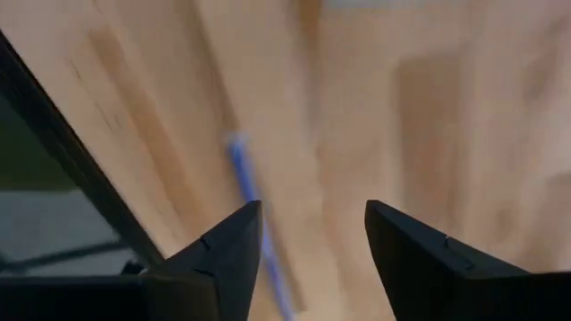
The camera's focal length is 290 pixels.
How far would I have to move to get from the point at x=134, y=89 to the blurred utensil located at x=243, y=171 in a straight line in cm? A rough figure will do. -> ~7 cm
What margin of depth does the point at x=548, y=229 have over the point at x=437, y=55 in cm? A rough figure will do. -> ~7 cm
How far into the scene is the blurred utensil located at x=243, y=171, counting from the camera in cm? A rough figure will do. -> ~18 cm
In terms of distance to the camera, which is greater: the point at x=134, y=89 or the point at x=404, y=247? -> the point at x=134, y=89
From where this photo was taken, how far away is the point at x=470, y=265 in cm? A rough figure will do. -> ~6 cm
Find the depth of the point at x=189, y=145. I need it in cm. A rough figure will do. -> ~17 cm
